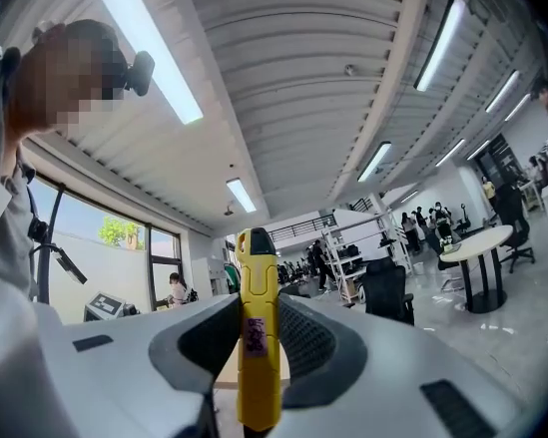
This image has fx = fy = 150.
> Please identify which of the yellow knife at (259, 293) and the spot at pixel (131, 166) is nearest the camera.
I'd say the yellow knife at (259, 293).
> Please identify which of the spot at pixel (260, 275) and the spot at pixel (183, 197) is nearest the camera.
I'd say the spot at pixel (260, 275).
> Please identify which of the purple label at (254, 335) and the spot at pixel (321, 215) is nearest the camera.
I'd say the purple label at (254, 335).
